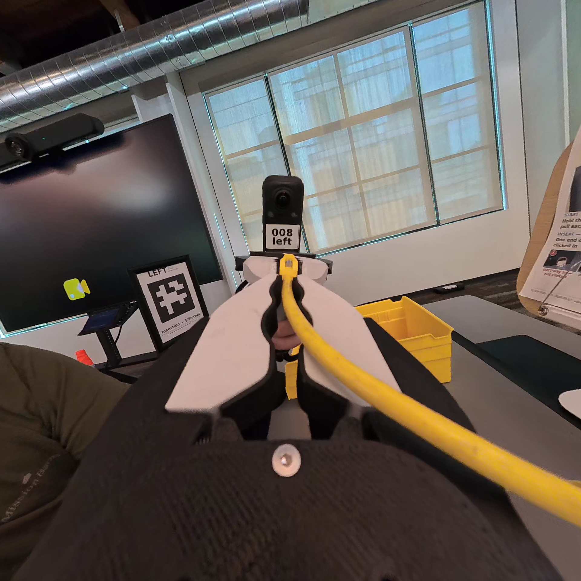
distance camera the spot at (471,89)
2.57 metres.
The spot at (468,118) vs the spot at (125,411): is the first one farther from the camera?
Yes.
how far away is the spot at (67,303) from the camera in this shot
1.65 metres.
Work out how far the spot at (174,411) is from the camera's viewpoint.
0.06 metres.
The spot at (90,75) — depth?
2.00 metres.
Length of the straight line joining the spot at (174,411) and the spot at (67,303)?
2.17 metres.
